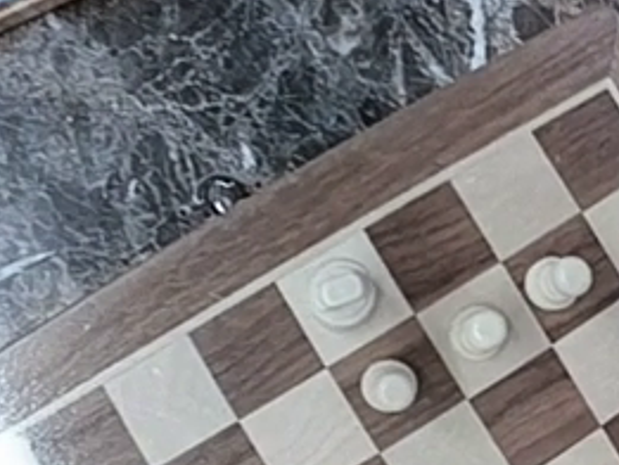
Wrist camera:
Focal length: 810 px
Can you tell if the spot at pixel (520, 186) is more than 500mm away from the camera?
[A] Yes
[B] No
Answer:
B
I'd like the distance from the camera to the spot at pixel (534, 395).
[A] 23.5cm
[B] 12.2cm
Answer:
A
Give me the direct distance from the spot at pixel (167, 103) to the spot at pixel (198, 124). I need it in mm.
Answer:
14mm
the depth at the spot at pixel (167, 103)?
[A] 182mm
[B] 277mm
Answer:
B
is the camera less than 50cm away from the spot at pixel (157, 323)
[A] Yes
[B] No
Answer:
A
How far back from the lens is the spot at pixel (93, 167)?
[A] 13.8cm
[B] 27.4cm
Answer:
B
